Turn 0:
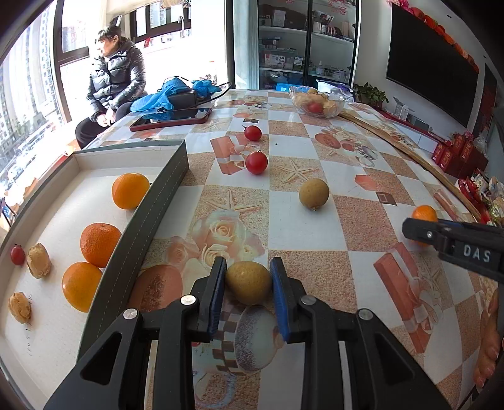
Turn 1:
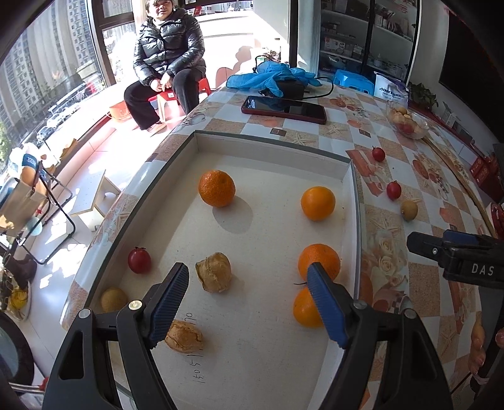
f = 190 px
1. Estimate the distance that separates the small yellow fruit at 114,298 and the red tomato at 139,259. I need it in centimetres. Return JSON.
{"result_cm": 4.4}
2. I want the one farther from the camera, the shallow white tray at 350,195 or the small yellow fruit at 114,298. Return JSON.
{"result": "shallow white tray"}
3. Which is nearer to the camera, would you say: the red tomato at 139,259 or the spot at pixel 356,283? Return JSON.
{"result": "spot at pixel 356,283"}
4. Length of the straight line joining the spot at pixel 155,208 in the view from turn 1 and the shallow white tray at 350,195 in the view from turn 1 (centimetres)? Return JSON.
{"result_cm": 21.1}
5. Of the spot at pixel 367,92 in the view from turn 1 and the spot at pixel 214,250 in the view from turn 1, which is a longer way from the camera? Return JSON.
{"result": "spot at pixel 367,92 in the view from turn 1"}
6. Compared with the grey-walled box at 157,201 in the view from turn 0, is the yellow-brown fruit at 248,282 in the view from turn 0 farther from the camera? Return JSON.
{"result": false}
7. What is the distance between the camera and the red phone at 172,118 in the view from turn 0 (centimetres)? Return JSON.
{"result_cm": 31.3}
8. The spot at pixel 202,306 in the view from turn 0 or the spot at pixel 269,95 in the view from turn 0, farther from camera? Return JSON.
{"result": "spot at pixel 269,95 in the view from turn 0"}
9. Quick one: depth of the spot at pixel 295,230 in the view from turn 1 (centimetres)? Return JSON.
{"result_cm": 18.7}
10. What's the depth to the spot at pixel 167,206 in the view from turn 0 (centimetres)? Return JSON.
{"result_cm": 16.4}
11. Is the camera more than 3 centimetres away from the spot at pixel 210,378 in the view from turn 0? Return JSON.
{"result": true}
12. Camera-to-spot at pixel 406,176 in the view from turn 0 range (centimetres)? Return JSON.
{"result_cm": 21.5}
